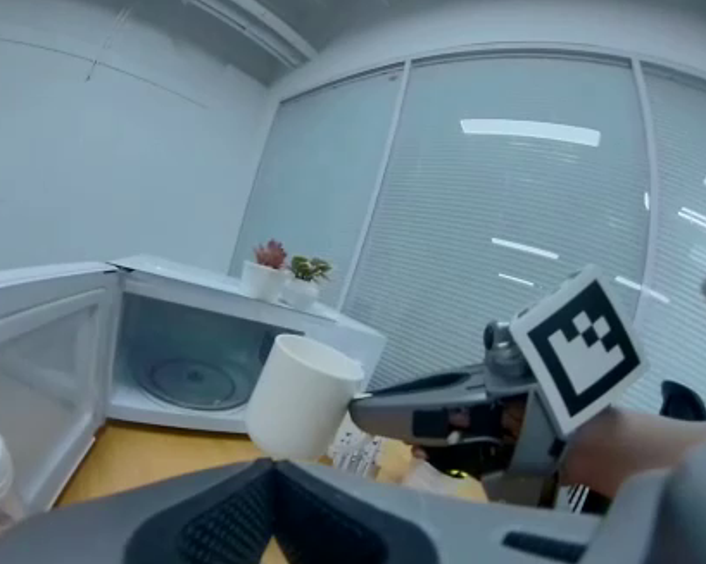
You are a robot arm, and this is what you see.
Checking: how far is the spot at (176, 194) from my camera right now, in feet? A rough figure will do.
Looks like 5 feet.
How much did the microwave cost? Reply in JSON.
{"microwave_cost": null, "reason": "can't tell from the photo"}
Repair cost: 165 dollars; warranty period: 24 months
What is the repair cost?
165 dollars
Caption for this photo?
A gripper holds a white cup near an open microwave.
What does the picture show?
A gripper holds up a white cup in front of an open white microwave topped with two small potted plants, with blinds behind glass panels in the background.
